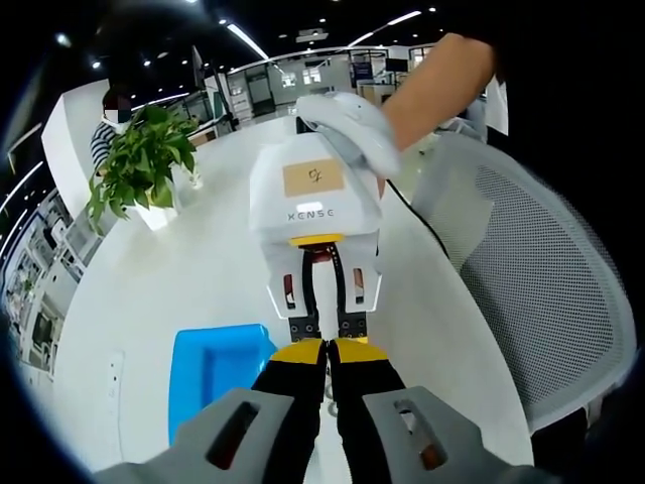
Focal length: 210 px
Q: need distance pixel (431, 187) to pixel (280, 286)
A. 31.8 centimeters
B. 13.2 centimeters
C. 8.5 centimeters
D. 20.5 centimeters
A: A
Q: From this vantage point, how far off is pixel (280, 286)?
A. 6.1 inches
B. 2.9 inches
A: A
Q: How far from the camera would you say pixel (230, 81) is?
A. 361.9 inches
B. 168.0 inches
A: B
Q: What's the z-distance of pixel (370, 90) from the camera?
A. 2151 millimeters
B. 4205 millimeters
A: B
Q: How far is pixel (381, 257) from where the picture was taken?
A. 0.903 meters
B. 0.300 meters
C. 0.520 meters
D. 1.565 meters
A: B
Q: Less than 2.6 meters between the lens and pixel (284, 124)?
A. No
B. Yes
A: B
